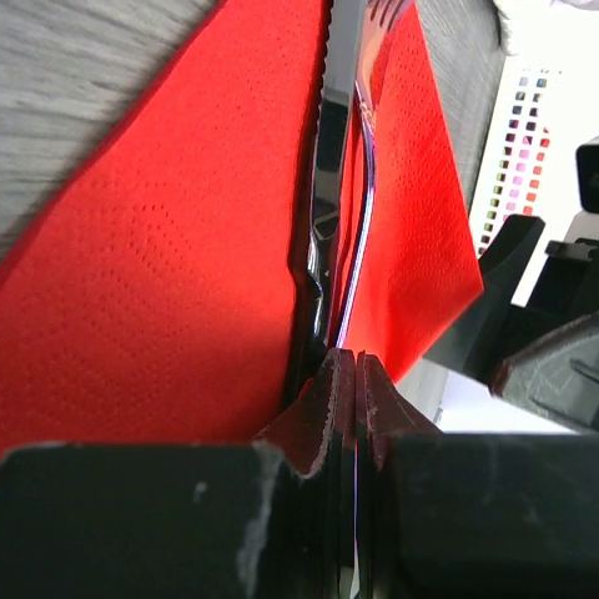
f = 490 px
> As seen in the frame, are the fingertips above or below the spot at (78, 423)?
Above
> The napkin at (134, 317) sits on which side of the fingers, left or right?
Left
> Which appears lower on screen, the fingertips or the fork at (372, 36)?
The fingertips
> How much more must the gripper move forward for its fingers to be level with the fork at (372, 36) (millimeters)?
Approx. 43 mm
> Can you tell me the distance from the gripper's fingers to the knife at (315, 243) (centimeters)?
Approx. 4.8 cm
